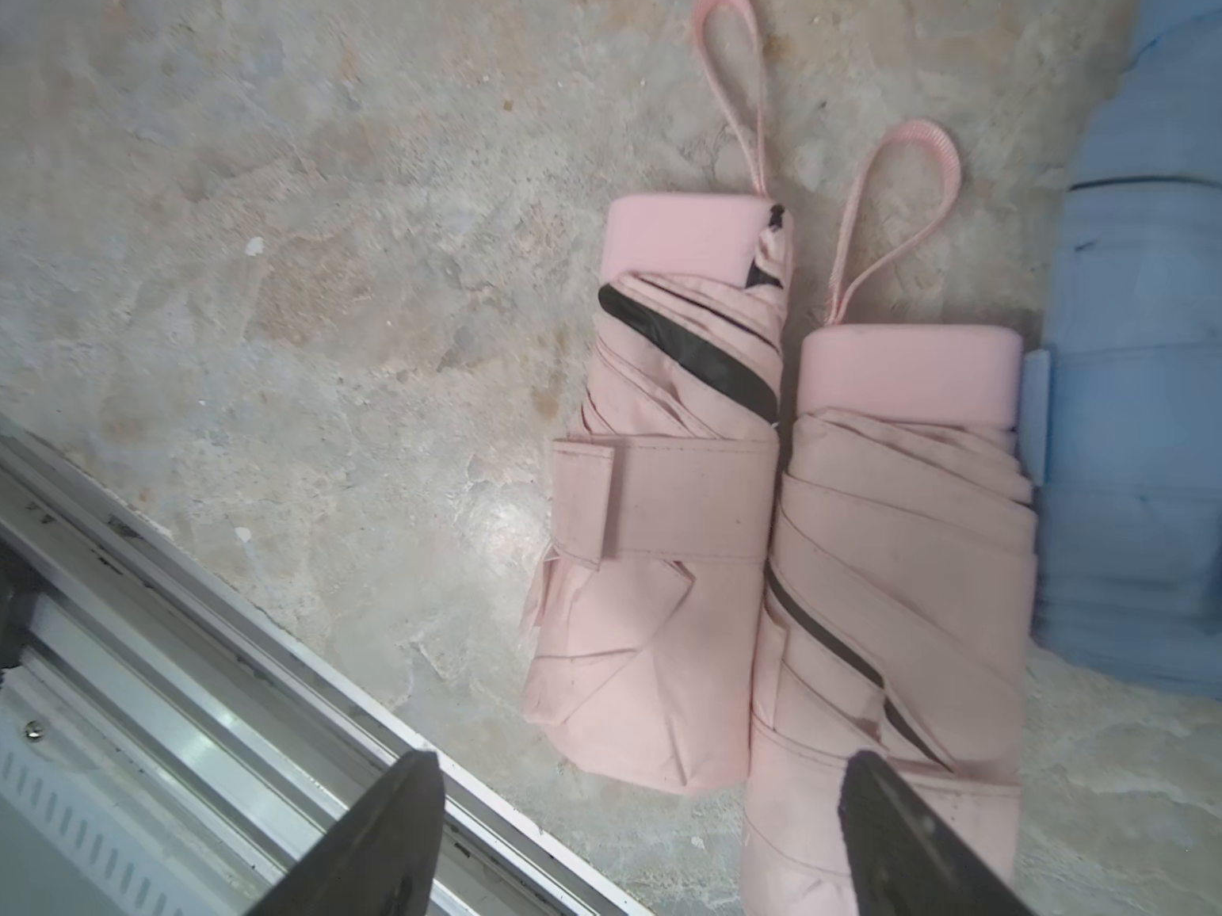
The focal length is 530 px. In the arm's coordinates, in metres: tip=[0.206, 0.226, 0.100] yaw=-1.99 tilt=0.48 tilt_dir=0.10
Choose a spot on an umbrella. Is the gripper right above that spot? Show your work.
Umbrella: at (893, 624)
Where the gripper would land: (688, 651)
Offset right in the image ≈ 0.052 m
Offset up in the image ≈ 0.012 m
Image right, in the arm's axes = (cos(yaw), sin(yaw)) = (cos(-1.99), sin(-1.99)) = (-0.407, -0.913)
Image up, in the arm's axes = (-sin(yaw), cos(yaw)) = (0.913, -0.407)
Move = offset right * image right + offset up * image up = 0.052 * (-0.407, -0.913) + 0.012 * (0.913, -0.407) = (-0.010, -0.052) m
New position = tip + move = (0.206, 0.226) + (-0.010, -0.052) = (0.196, 0.174) m
Distance to move = sqrt((-0.010)^2 + (-0.052)^2) = 0.053 m
Lined up (within 0.02 m)? 0.053 >= 0.02, so no
